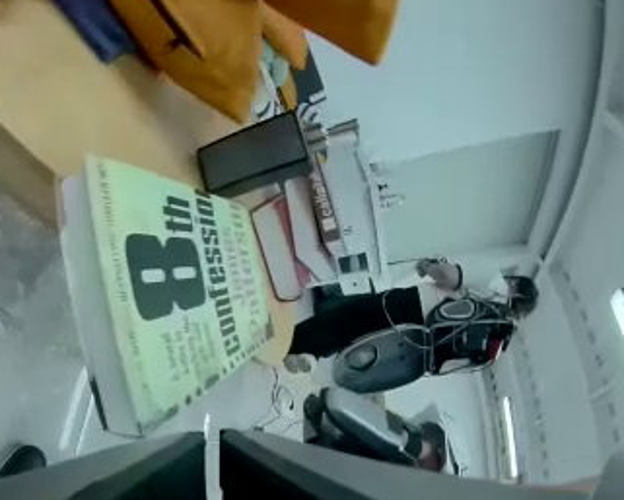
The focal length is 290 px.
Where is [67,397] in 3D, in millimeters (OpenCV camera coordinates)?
(-497, 307, 417)

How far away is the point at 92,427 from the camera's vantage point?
1.483ft

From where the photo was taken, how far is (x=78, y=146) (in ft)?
0.533

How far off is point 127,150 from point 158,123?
0.075m

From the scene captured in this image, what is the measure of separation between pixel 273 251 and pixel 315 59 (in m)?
1.922

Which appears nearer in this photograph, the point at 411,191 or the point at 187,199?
the point at 187,199

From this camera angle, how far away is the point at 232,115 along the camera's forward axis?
286 millimetres

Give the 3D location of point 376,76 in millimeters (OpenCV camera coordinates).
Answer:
(501, -1217, 2053)

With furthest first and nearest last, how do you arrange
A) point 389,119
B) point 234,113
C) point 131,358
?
point 389,119, point 234,113, point 131,358

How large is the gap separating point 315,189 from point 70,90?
15.97 inches

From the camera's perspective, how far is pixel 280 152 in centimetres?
32.5

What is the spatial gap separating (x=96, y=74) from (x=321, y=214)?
1.268ft

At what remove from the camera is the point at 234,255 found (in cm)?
29.9

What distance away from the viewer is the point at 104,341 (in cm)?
12.4

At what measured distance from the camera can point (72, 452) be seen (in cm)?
38.5

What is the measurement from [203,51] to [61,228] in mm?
205

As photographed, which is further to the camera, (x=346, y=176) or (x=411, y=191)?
(x=411, y=191)

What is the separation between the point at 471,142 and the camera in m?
2.537

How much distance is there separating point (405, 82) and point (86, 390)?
2.523m

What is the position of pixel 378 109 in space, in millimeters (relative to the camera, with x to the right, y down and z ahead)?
(532, -1055, 2254)

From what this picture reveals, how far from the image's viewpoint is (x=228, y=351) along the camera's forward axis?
24.1 centimetres

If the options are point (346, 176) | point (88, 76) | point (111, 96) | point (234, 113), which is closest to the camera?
point (88, 76)

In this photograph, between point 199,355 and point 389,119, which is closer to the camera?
point 199,355
